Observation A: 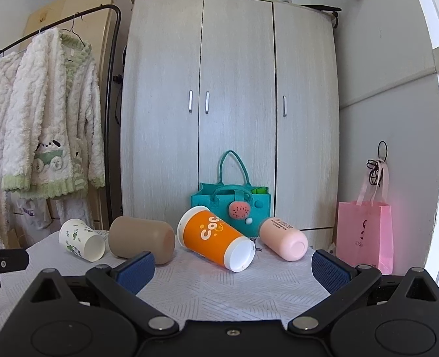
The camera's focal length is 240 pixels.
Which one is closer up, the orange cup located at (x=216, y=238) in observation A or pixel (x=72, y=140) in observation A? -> Of the orange cup located at (x=216, y=238) in observation A and pixel (x=72, y=140) in observation A, the one in front from the camera's view is the orange cup located at (x=216, y=238) in observation A.
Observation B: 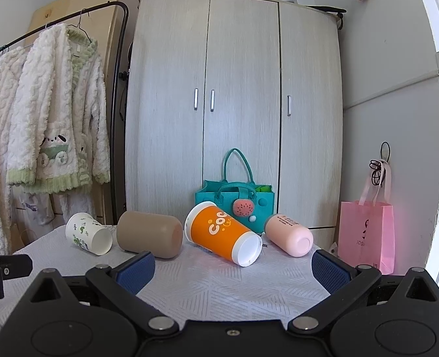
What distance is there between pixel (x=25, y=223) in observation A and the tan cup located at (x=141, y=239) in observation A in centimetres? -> The 3D distance between pixel (x=25, y=223) in observation A and the tan cup located at (x=141, y=239) in observation A comes to 129.4 cm.
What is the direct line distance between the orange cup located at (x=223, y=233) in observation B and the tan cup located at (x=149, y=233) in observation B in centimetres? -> The segment joining the orange cup located at (x=223, y=233) in observation B and the tan cup located at (x=149, y=233) in observation B has a length of 12.5 cm.
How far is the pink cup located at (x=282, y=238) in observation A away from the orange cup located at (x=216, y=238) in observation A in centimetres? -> A straight line from the pink cup located at (x=282, y=238) in observation A to the orange cup located at (x=216, y=238) in observation A would be 11.9 cm long.
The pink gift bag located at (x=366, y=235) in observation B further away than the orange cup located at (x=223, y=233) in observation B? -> yes
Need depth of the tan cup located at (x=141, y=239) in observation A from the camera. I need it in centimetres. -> Looking through the camera, the tan cup located at (x=141, y=239) in observation A is about 37.9 cm away.
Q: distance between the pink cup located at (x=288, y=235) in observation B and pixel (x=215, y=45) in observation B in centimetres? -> Pixel (x=215, y=45) in observation B lies at a distance from the pink cup located at (x=288, y=235) in observation B of about 95.6 cm.
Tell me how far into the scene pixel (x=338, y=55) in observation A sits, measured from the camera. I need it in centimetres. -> From the look of it, pixel (x=338, y=55) in observation A is 110.1 cm from the camera.
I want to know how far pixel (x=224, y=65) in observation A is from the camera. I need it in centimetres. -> The range from the camera to pixel (x=224, y=65) in observation A is 103.5 cm.
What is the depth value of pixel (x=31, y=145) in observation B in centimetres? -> The camera depth at pixel (x=31, y=145) in observation B is 58.1 cm.
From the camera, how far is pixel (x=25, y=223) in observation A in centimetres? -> The camera depth at pixel (x=25, y=223) in observation A is 111.5 cm.
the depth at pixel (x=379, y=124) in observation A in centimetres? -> Pixel (x=379, y=124) in observation A appears at a camera distance of 82.5 cm.
